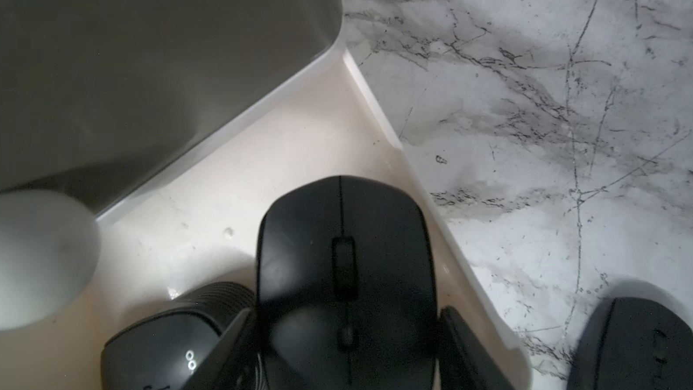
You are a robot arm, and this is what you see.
Question: How far up or down in the gripper frame must the TCP shift to be aligned with the mouse at (344, 264)? Answer in a sentence.
Answer: For the arm to point straight at the mouse at (344, 264), its up/down shift in the gripper's own frame is 0.026 m up.

